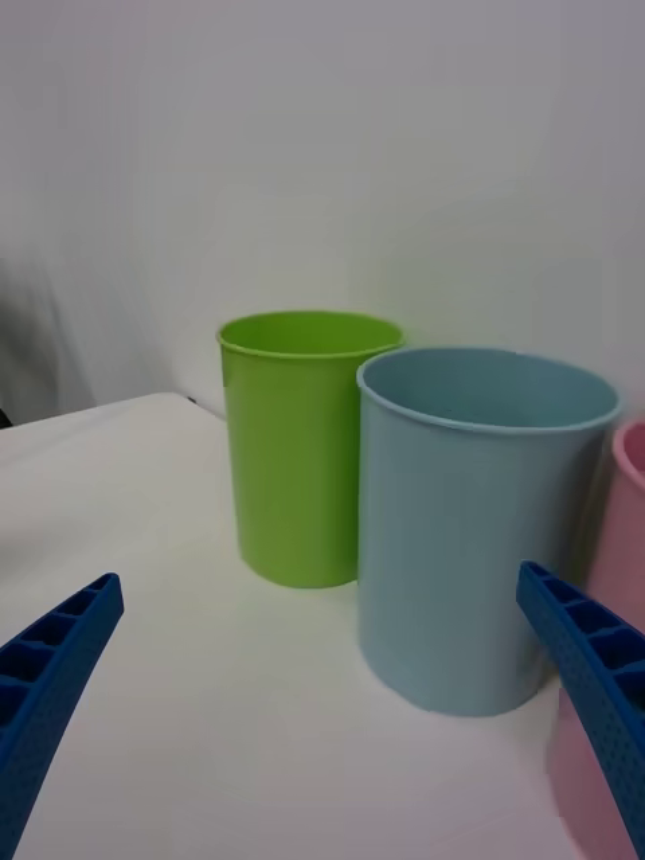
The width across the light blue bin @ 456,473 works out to 13.7 cm.
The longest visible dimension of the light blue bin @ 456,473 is 26.4 cm.
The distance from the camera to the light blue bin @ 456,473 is 28.8 cm.
